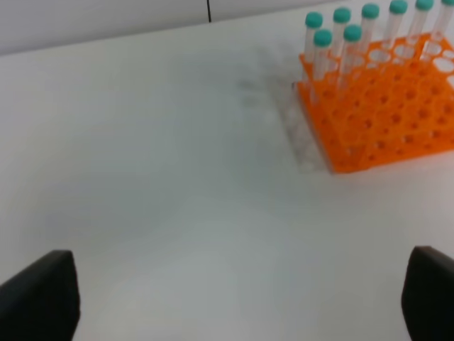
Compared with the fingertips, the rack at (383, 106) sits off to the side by 17 cm to the right.
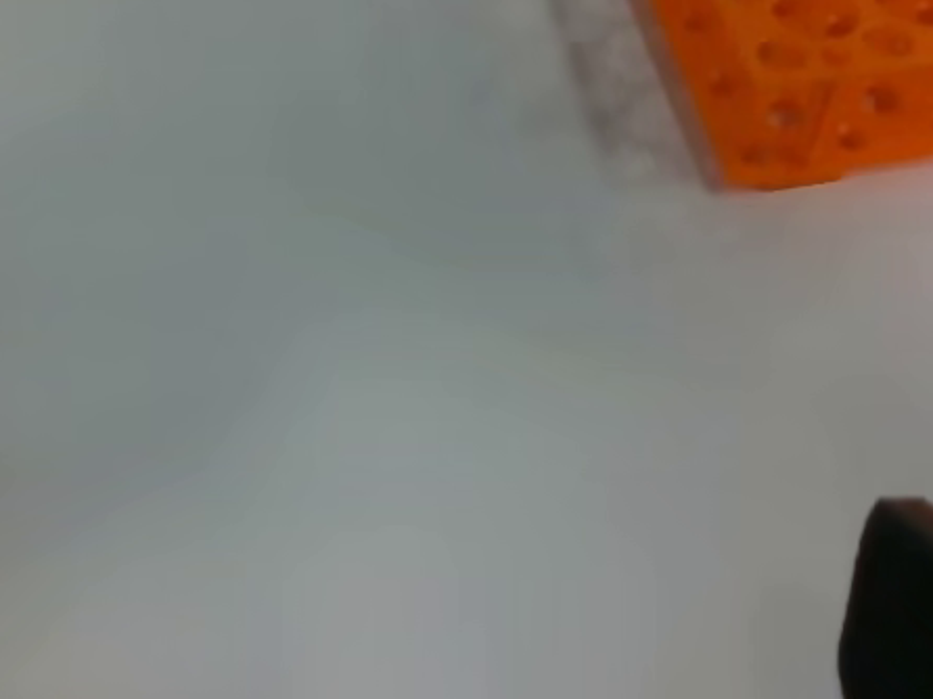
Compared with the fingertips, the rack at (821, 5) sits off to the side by 15 cm to the right.
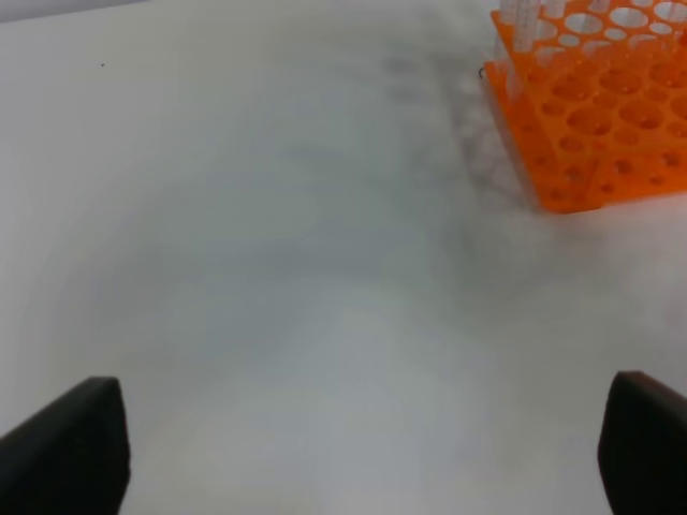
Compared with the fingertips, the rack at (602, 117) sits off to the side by 16 cm to the right.
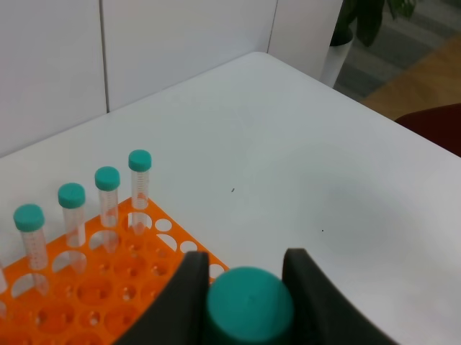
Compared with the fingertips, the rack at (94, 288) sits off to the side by 12 cm to the left.
